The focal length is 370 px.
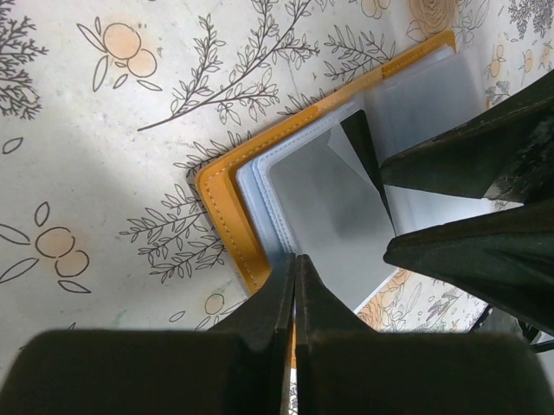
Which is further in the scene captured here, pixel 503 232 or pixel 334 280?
pixel 334 280

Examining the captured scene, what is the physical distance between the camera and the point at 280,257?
14.5cm

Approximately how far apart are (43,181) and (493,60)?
0.246m

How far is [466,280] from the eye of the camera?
13.8cm

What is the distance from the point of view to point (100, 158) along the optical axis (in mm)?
113

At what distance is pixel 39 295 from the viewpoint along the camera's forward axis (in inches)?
4.34

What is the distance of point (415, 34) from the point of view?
0.585ft

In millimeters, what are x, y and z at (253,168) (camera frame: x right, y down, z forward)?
(-8, -14, 133)

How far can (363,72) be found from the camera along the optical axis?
0.164 meters

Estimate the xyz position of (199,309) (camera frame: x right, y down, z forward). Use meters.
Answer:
(-0.029, 0.038, 0.141)

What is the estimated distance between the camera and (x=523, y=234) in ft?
0.369

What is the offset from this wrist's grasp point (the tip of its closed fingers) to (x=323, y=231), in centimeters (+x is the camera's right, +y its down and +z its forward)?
(1.2, -1.0, 0.7)

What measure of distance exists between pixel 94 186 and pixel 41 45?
39mm

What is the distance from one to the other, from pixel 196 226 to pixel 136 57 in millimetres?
57

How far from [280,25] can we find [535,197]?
14.2cm

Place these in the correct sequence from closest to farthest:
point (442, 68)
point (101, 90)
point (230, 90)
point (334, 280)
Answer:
point (101, 90)
point (230, 90)
point (334, 280)
point (442, 68)

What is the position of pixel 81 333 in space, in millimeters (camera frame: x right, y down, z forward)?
(-18, 11, 34)

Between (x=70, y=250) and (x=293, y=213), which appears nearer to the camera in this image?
(x=70, y=250)

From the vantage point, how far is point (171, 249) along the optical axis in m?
0.130

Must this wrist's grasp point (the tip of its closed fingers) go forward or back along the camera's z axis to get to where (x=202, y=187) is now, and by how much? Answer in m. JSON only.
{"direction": "back", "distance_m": 0.022}

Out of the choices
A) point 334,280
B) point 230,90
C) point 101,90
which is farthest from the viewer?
point 334,280

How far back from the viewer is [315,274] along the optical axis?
116 millimetres

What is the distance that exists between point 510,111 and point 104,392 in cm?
16.3

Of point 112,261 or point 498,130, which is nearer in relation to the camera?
point 112,261

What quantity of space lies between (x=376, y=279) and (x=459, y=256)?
0.192ft

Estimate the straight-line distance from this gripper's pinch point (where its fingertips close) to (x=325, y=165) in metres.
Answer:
0.040

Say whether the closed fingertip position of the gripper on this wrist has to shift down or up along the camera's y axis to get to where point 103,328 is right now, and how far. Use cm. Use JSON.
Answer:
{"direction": "down", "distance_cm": 1.9}
